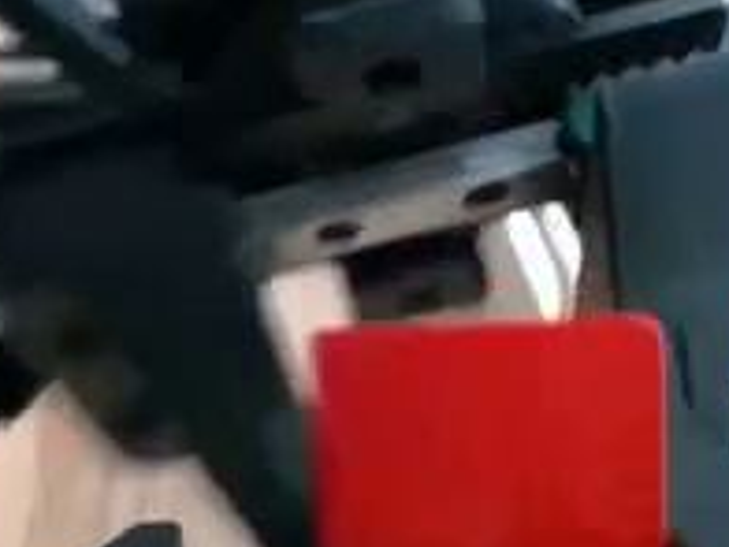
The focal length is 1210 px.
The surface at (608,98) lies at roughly 135mm from the camera.
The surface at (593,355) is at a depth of 105mm.
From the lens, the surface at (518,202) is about 164mm away.
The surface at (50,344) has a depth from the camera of 140mm.
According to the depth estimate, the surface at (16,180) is 143mm from the camera.
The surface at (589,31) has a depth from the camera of 150mm.
